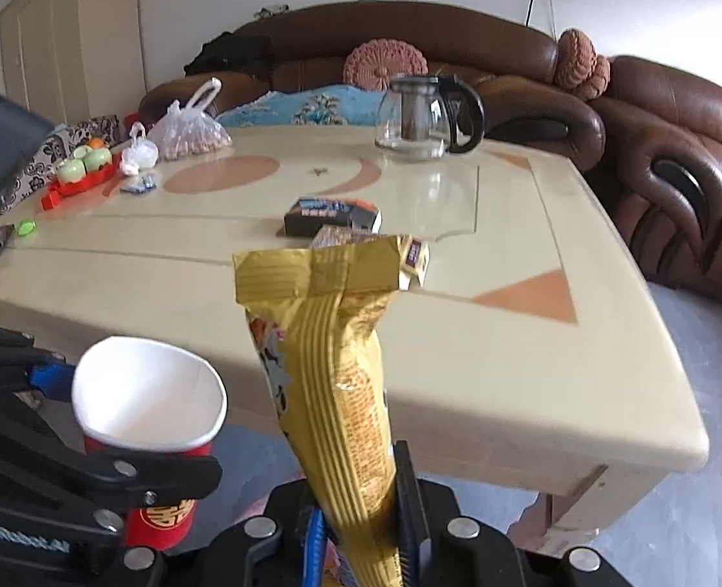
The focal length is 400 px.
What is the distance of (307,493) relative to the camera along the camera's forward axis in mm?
85

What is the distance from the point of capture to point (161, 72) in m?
2.24

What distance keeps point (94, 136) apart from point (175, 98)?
64.6 centimetres

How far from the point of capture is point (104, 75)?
1949 mm

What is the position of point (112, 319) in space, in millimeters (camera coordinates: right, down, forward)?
(-232, 16, 318)

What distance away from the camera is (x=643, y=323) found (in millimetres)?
318

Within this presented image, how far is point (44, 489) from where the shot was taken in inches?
2.42

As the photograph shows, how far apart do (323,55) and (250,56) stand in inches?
13.93

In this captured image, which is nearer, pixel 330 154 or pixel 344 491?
pixel 344 491

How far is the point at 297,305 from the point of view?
0.08 metres

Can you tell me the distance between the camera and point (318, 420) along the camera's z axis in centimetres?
7.8

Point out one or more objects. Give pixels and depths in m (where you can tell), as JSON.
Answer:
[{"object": "brown sofa", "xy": [689, 132]}, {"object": "cream table", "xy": [496, 370], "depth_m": 0.270}, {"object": "gold snack wrapper", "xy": [335, 383], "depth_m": 0.076}, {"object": "glass teapot", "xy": [425, 119]}]

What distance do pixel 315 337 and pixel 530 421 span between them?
212mm

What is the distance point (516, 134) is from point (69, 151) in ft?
6.51

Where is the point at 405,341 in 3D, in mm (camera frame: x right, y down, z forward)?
(33, 35, 294)

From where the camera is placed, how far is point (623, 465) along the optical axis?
0.23 metres

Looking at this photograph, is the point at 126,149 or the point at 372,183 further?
the point at 126,149

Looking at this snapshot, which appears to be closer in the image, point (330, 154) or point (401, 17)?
point (330, 154)
